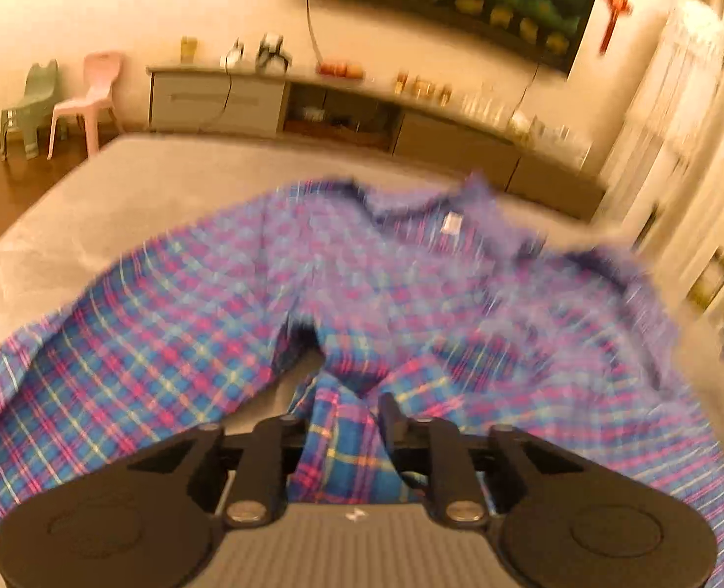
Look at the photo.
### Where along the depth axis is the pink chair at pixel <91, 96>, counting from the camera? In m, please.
1.291 m

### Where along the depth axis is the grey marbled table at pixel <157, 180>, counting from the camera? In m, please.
0.366 m

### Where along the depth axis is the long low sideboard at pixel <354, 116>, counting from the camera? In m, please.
1.569 m

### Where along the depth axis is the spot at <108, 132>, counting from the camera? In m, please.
1.567 m

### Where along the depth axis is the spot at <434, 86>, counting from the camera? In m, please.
1.558 m

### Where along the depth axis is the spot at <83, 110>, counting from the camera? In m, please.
1.237 m

